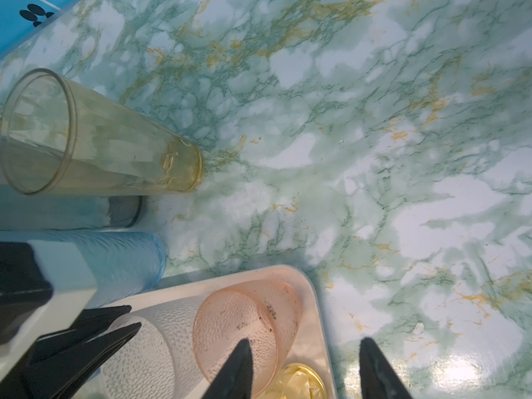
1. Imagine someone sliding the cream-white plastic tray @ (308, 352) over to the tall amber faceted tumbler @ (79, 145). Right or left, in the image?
left
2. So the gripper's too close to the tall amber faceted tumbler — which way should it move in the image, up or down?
down
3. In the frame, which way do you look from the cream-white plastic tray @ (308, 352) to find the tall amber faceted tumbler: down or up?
up
